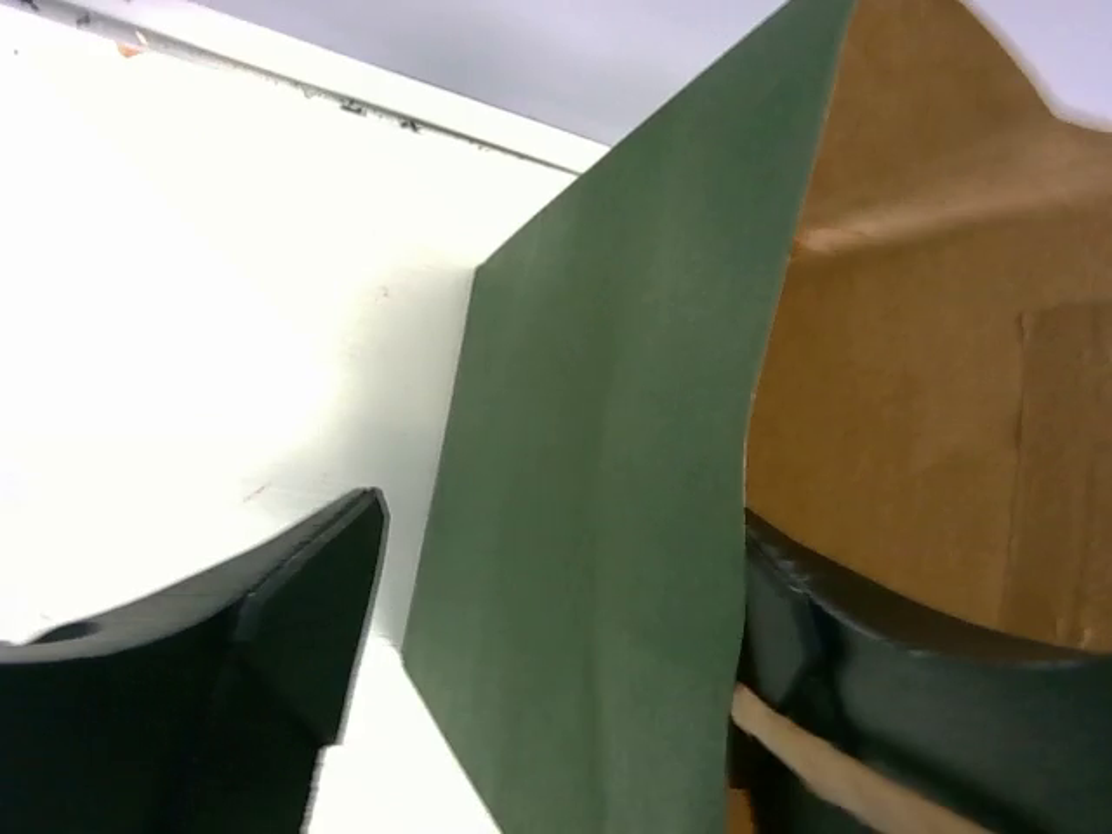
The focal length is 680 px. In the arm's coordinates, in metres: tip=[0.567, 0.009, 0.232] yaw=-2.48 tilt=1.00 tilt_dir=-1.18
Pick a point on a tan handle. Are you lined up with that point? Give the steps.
Tan handle: pixel (836, 777)
Spot straight below the gripper: (385, 510)
Error right in the picture ≈ 0.009 m
Error up in the picture ≈ -0.024 m
Picture right, in the arm's axes = (cos(yaw), sin(yaw)) = (cos(-2.48), sin(-2.48)) = (-0.789, -0.614)
Picture up, in the arm's axes = (-sin(yaw), cos(yaw)) = (0.614, -0.789)
Move = error right * picture right + error up * picture up = 0.009 * (-0.789, -0.614) + (-0.024) * (0.614, -0.789) = (-0.022, 0.013) m
Goal = tip + move = (0.567, 0.009) + (-0.022, 0.013) = (0.545, 0.022) m
Length of the move = sqrt((-0.022)^2 + 0.013^2) = 0.026 m
Lined up (within 0.02 m)? 0.026 >= 0.02, so no
